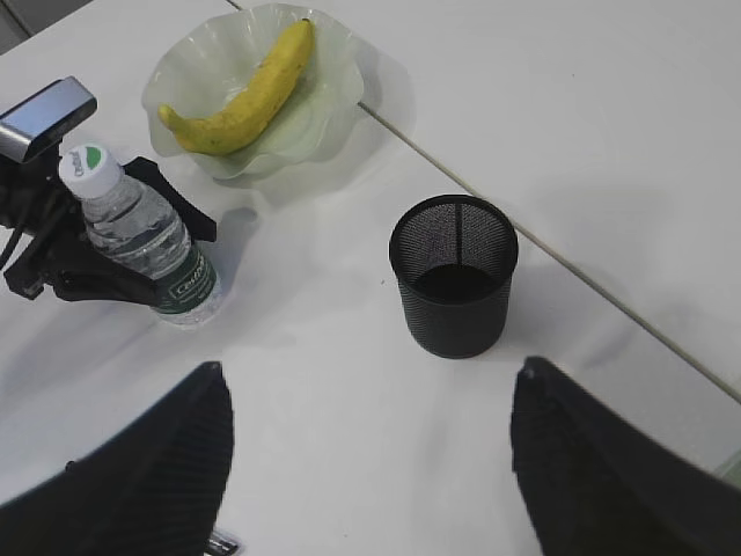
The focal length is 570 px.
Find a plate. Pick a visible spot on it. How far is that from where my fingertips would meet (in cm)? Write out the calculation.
Where the fingertips would meet: pixel (367, 375), depth ≈ 12.1 cm
Plate: pixel (204, 83), depth ≈ 60.5 cm
Forward = object depth − fingertip depth = 60.5 − 12.1 = 48.4 cm
Right of the fingertips ≈ -17.7 cm
Down from the fingertips ≈ -20.7 cm
Straight-line distance = √(forward² + right² + down²) = √(48.4² + (-17.7)² + (-20.7)²) = 55.5 cm
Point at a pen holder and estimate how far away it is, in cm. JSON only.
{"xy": [453, 276], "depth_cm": 46.6}
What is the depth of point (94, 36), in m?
0.722
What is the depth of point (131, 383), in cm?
46.9
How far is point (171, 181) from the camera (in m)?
0.576
